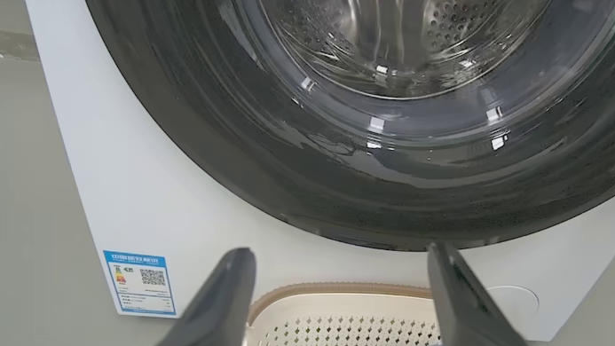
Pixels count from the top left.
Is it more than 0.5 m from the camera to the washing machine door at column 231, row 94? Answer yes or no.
No.

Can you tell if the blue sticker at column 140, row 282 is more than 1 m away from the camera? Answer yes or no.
No.

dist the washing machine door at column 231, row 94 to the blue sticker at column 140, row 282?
About 0.270 m.

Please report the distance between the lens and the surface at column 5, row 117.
About 0.905 m.

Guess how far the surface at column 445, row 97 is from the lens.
About 0.388 m.

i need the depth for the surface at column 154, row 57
About 0.323 m.

